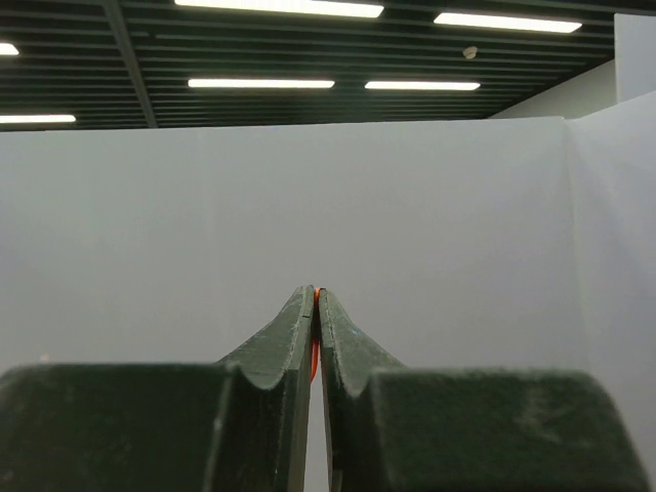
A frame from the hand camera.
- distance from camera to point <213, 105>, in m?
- About 3.33 meters
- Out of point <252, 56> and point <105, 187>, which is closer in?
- Point <105, 187>
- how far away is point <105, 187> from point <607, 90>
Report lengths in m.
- About 4.08 meters
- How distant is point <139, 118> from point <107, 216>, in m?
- About 3.12 meters
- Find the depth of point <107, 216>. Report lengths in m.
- About 0.65 meters
